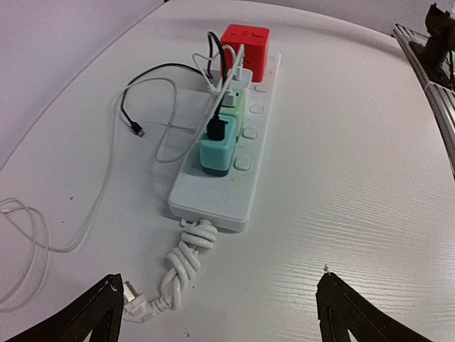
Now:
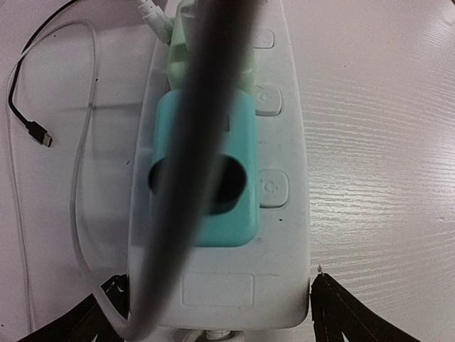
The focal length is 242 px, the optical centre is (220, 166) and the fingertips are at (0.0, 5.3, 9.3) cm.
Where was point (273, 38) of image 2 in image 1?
[262, 109]
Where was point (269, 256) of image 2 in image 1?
[235, 186]
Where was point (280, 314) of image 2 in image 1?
[235, 211]
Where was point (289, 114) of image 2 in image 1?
[258, 139]
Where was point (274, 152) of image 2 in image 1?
[248, 151]
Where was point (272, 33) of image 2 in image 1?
[262, 107]
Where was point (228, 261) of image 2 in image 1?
[218, 184]
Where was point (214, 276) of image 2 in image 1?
[212, 187]
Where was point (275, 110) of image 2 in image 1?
[252, 136]
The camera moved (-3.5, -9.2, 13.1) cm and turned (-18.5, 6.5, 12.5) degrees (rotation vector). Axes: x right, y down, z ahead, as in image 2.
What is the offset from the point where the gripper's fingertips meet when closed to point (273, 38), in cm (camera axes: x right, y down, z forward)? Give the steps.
In image 1: (262, 109)
Lens distortion: large, but it mostly cancels out here
With the camera's turn undone = (262, 109) rotated by (18.5, -6.5, -12.5) degrees = (214, 12)
Disparity in x = 214 - 273 = -59 px
Pixels from centre = 214 - 220 = -6 px
Depth = (focal length * move right - pixels from centre * move ahead) / disparity = (242 * (-3.5) - (-6) * 13.1) / (-59) = (-847 - (-78.6)) / (-59) = -768.4 / (-59) = 13.0 cm
Right of the camera ~ 3.2 cm
Down from the camera ~ -7.7 cm
Offset = (right, down, depth) - fingertips = (3.2, -7.7, 13.0) - (0.0, 5.3, 9.3) = (3.2, -13.0, 3.7) cm
Between the fingers? no
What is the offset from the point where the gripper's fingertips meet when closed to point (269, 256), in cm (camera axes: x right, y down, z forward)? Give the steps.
In image 1: (235, 186)
Lens distortion: small
With the camera's turn undone = (235, 186) rotated by (18.5, -6.5, -12.5) degrees = (203, 106)
Disparity in y = 106 - 256 = -150 px
Pixels from centre = 106 - 166 = -60 px
Depth = (focal length * move down - pixels from centre * move ahead) / disparity = (242 * (-9.2) - (-60) * 13.1) / (-150) = (-2226.4 - (-786)) / (-150) = -1440.4 / (-150) = 9.6 cm
Right of the camera ~ 2.1 cm
Down from the camera ~ 3.8 cm
Offset = (right, down, depth) - fingertips = (2.1, 3.8, 9.6) - (0.0, 5.3, 9.3) = (2.1, -1.5, 0.3) cm
Between the fingers? maybe
